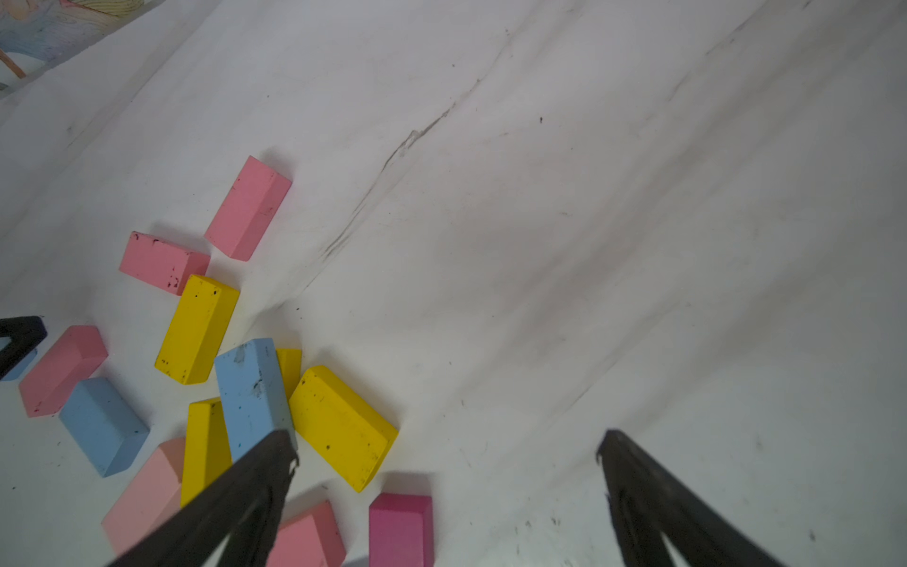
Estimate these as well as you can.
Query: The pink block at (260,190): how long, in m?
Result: 0.060 metres.
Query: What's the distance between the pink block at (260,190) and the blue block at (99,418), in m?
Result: 0.179 metres.
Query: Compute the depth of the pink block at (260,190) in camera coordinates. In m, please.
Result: 0.208 metres.
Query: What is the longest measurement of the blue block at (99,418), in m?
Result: 0.064 metres.
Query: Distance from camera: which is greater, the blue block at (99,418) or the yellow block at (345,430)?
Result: The blue block.
